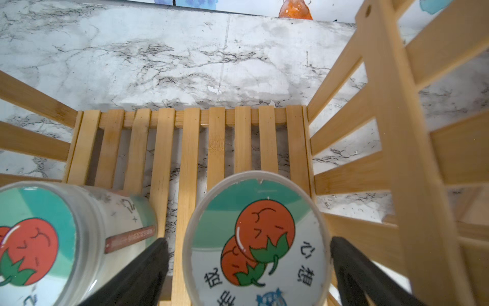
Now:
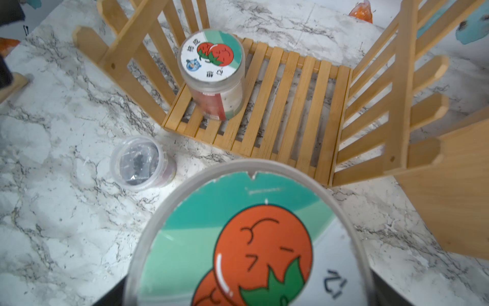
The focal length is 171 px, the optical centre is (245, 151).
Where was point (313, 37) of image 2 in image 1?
[241, 67]
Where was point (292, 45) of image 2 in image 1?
[214, 89]
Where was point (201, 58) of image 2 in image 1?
out of view
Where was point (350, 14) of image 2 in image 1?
[280, 15]
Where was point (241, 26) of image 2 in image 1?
[132, 84]
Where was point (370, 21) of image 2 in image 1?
[308, 16]
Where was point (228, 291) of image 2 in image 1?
moved
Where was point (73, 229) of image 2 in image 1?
out of view
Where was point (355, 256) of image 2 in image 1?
moved
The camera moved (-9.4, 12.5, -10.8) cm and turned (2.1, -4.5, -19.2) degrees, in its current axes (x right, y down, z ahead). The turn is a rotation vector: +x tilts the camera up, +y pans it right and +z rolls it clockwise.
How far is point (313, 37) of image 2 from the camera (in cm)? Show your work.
In image 1: (241, 67)
Lens distortion: small, but non-square pixels can throw off triangulation
Depth by eye ≈ 35.9 cm
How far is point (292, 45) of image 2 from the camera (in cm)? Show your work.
In image 1: (214, 89)
Lens distortion: small, but non-square pixels can throw off triangulation
Depth by eye ≈ 35.2 cm
